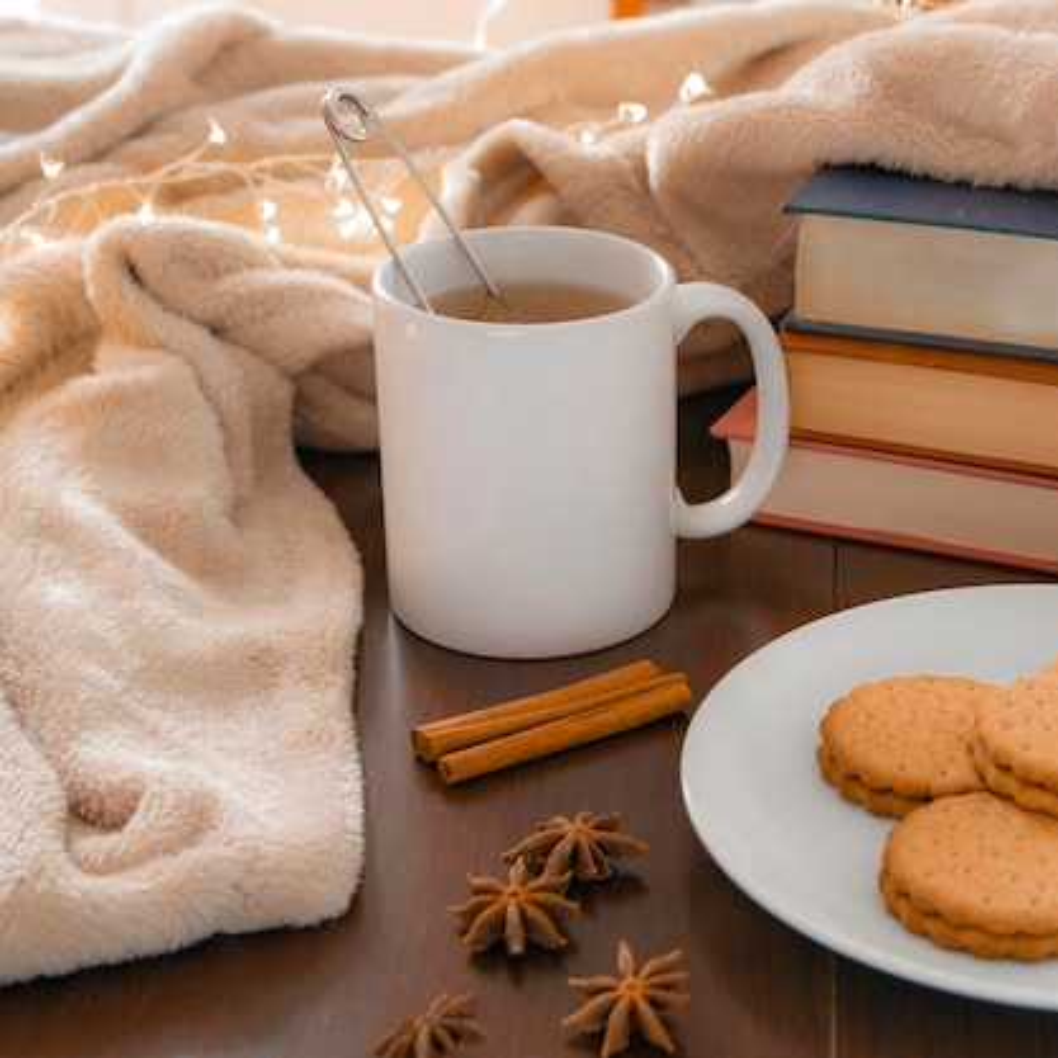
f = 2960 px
the round sandwich cookie near (1005, 879) compared to the white ceramic mug, nearer: round sandwich cookie
viewer distance to the cinnamon stick near (567, 731) (millimeters): 760
range to the blue hardcover book near (1018, 267) (millimeters): 837
